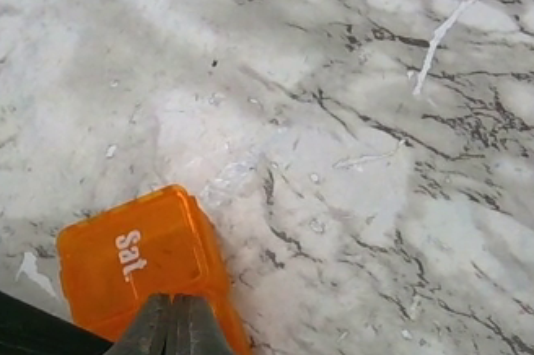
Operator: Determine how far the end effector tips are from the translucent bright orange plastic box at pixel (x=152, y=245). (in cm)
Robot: Around 1.9 centimeters to the translucent bright orange plastic box at pixel (x=152, y=245).
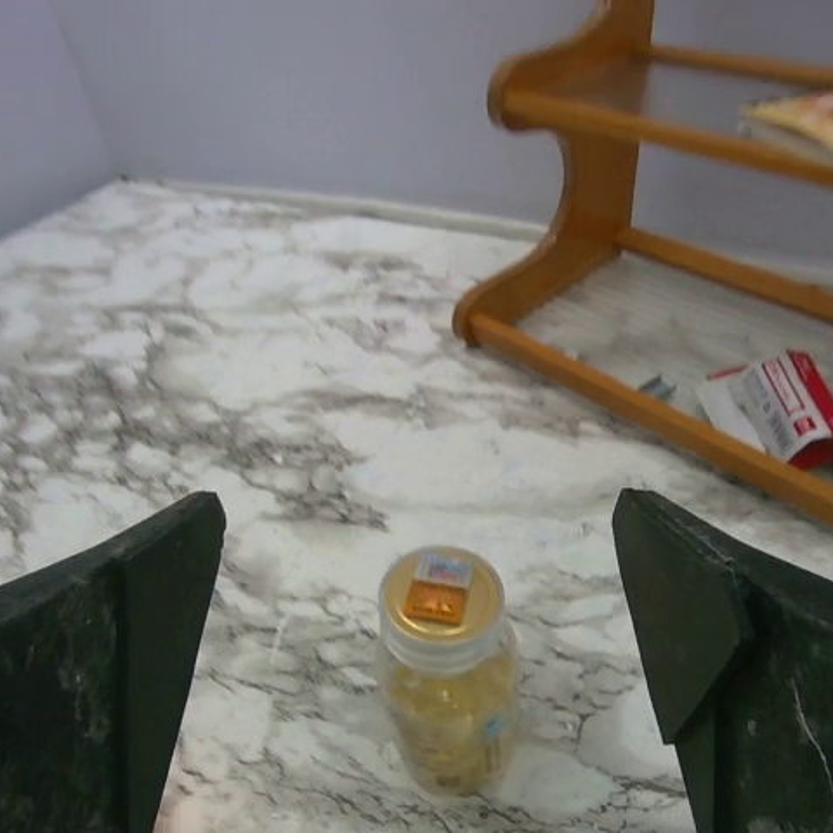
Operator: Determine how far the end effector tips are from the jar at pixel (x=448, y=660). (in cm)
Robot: Around 7.8 centimeters to the jar at pixel (x=448, y=660).
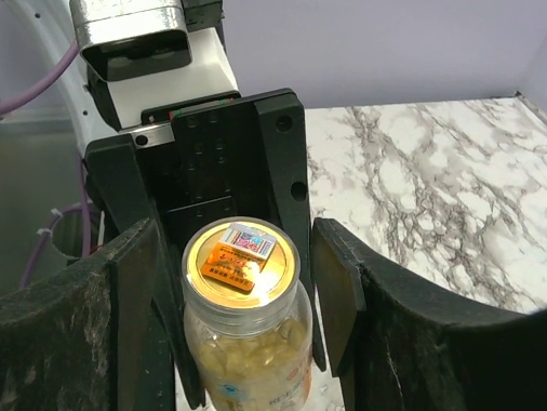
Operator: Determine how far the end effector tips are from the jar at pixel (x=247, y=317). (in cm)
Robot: Around 3.1 centimeters to the jar at pixel (x=247, y=317).
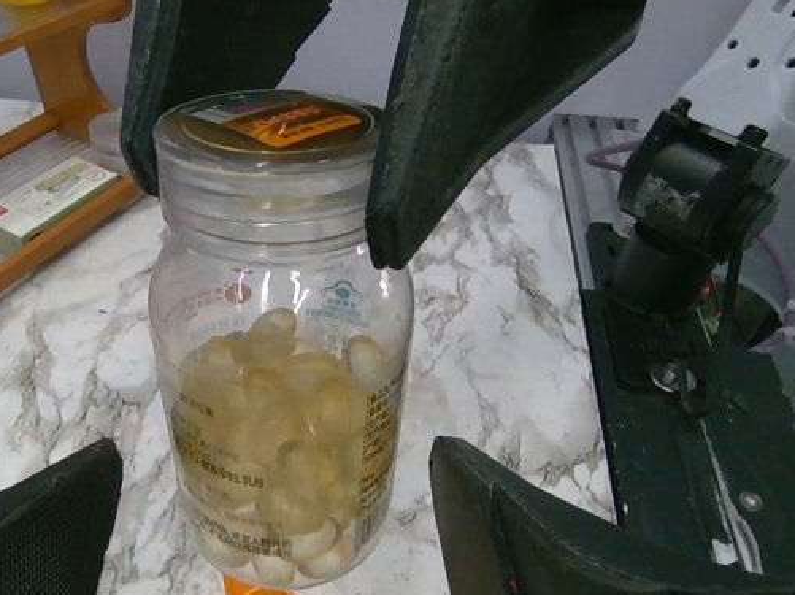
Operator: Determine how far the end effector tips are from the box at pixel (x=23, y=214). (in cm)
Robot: Around 44.9 centimeters to the box at pixel (x=23, y=214).
